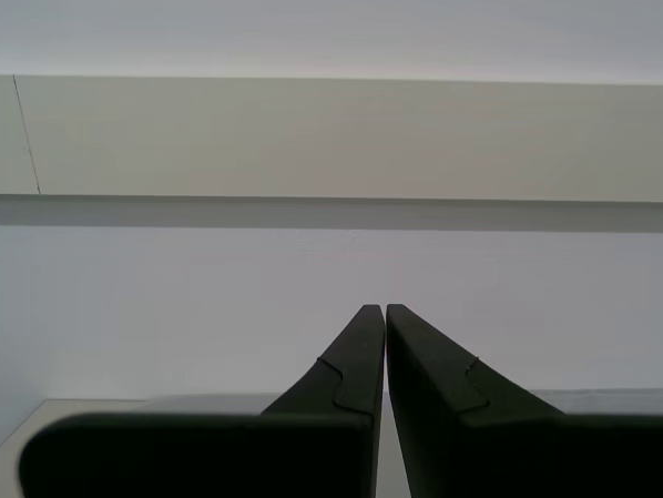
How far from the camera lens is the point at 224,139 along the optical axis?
0.477 m

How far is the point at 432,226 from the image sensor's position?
1.809ft

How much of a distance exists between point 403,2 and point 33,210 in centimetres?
50.2

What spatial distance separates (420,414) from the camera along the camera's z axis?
0.073 m

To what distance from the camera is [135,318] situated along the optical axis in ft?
1.946

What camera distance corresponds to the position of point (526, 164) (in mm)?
482

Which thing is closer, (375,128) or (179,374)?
(375,128)

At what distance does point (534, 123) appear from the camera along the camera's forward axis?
0.466 metres

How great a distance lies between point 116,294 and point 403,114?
1.416 feet

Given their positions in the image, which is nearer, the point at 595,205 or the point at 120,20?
the point at 120,20

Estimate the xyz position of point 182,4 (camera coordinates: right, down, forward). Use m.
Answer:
(-0.157, -0.256, 0.458)

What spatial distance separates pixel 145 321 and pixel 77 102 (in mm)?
285

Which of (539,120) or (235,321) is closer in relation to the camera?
(539,120)

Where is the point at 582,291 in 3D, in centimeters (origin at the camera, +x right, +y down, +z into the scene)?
(34.0, 5.7, 57.8)

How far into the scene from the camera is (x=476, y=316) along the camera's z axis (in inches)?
23.22

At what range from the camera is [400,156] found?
480 millimetres

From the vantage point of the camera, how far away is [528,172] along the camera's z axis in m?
0.485

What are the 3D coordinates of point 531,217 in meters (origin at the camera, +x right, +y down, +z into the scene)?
(0.255, -0.039, 0.547)

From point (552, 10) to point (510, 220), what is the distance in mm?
237

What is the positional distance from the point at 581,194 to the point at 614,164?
0.153 ft

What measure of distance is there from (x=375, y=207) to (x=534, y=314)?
26.9 centimetres
